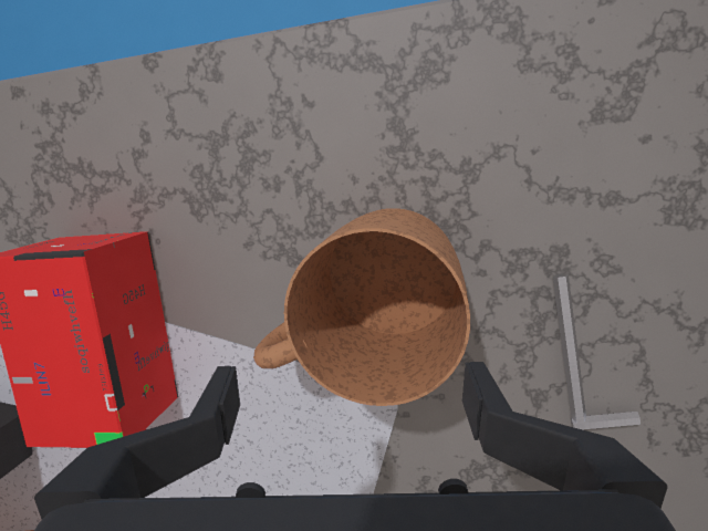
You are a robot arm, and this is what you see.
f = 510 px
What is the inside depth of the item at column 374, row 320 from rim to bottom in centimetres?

7.0

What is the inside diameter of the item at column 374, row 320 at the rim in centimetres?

6.9

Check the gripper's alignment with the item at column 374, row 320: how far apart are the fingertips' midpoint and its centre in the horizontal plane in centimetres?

0.5

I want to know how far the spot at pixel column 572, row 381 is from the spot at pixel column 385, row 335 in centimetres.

9.7

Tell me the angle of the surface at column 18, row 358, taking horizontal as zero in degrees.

0

